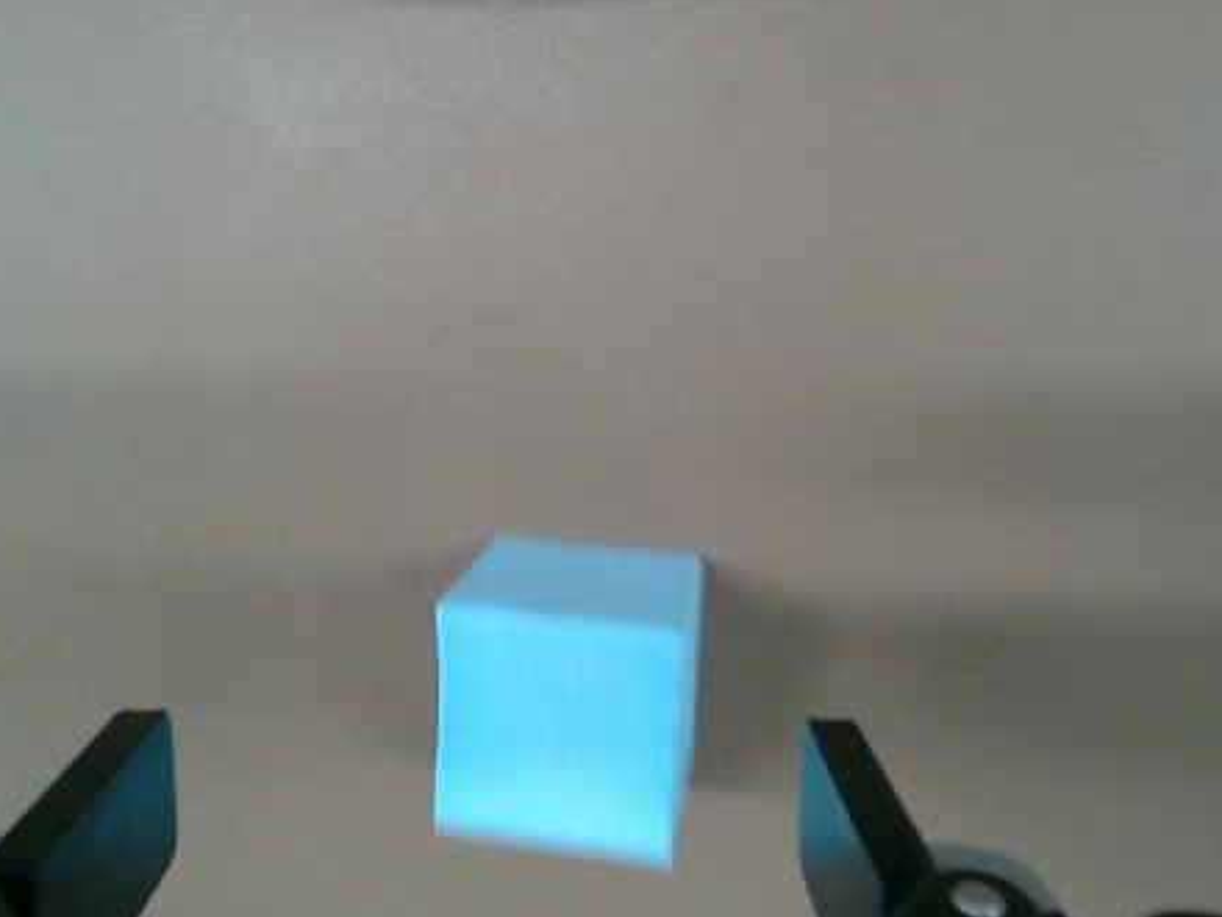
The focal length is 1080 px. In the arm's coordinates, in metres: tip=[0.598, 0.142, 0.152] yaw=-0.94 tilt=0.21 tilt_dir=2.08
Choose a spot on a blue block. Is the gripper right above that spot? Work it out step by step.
Blue block: at (565, 640)
Where the gripper would land: (638, 507)
Offset right in the image ≈ -0.009 m
Offset up in the image ≈ -0.019 m
Image right, in the arm's axes = (cos(yaw), sin(yaw)) = (cos(-0.94), sin(-0.94)) = (0.590, -0.808)
Image up, in the arm's axes = (-sin(yaw), cos(yaw)) = (0.808, 0.590)
Move = offset right × image right + offset up × image up = -0.009 × (0.590, -0.808) + (-0.019) × (0.808, 0.590) = (-0.021, -0.004) m
New position = tip + move = (0.598, 0.142) + (-0.021, -0.004) = (0.577, 0.138) m
Distance to move = √((-0.021)² + (-0.004)²) = 0.021 m
Lined up (within 0.02 m)? 0.021 ≥ 0.02, so no
